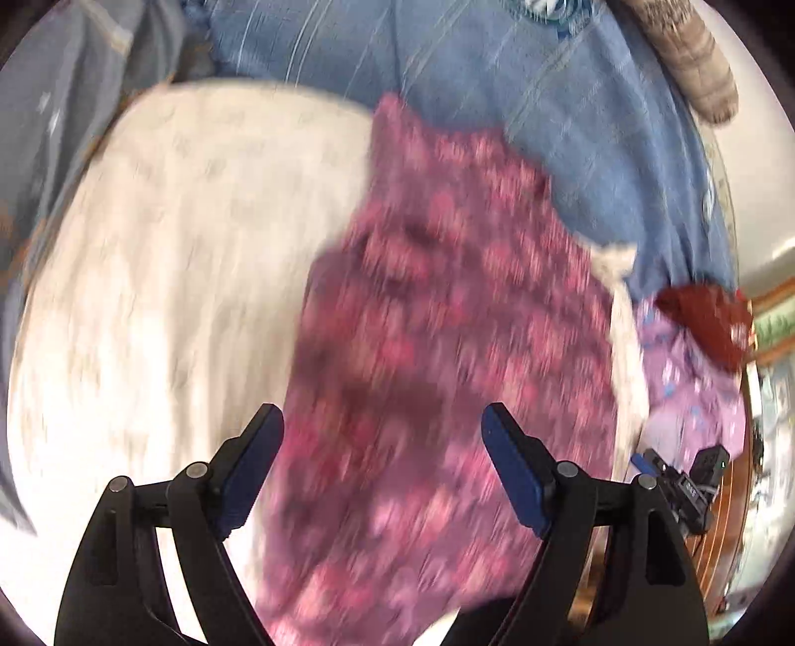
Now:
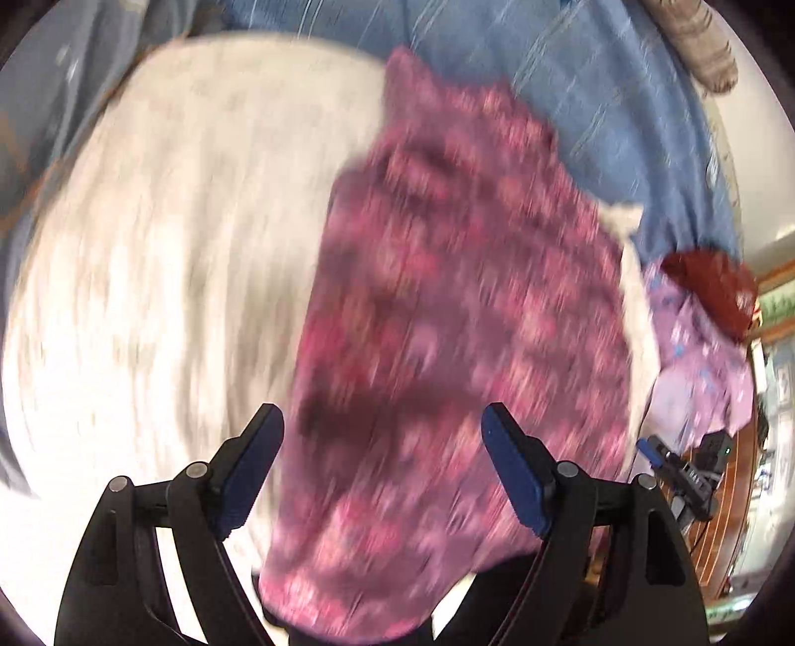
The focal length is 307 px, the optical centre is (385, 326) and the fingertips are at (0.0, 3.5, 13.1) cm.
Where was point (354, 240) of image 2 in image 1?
[328, 337]
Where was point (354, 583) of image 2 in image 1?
[331, 631]
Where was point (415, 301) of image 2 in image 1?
[389, 392]
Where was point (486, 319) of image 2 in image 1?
[463, 397]
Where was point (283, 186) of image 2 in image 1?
[260, 270]
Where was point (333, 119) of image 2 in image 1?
[314, 189]
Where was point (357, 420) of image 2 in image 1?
[330, 506]
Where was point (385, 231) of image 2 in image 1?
[360, 321]
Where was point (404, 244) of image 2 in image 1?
[380, 331]
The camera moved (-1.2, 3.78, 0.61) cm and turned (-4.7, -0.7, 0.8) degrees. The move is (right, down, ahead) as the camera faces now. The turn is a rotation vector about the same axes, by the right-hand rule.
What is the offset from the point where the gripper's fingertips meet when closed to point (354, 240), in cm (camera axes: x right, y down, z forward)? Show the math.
Same point in image 1: (328, 337)
Lens distortion: small
Without the rotation = (328, 337) rotated by (4.7, 0.7, -0.8) degrees = (332, 313)
Shift in y = 313 - 240 = 73 px
Pixels from centre = 313 - 326 = -13 px
Depth = (focal length × move down - pixels from centre × move ahead) / shift = (307 × 3.78 - (-13) × 0.61) / 73 = (1160.46 - (-7.93)) / 73 = 1168.39 / 73 = 16.0 cm
Right of the camera ≈ -1.7 cm
Down from the camera ≈ -4.7 cm
Offset = (right, down, depth) - fingertips = (-1.7, -4.7, 16.0) - (0.0, 3.5, 13.1) = (-1.7, -8.2, 2.9) cm
Between the fingers? no
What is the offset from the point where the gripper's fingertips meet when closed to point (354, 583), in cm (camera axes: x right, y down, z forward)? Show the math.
Same point in image 1: (331, 631)
Lens distortion: too large to triangulate
Depth by eye ≈ 12.4 cm
Right of the camera ≈ -1.7 cm
Down from the camera ≈ 14.1 cm
Offset = (right, down, depth) - fingertips = (-1.7, 14.1, 12.4) - (0.0, 3.5, 13.1) = (-1.7, 10.6, -0.7) cm
Between the fingers? no
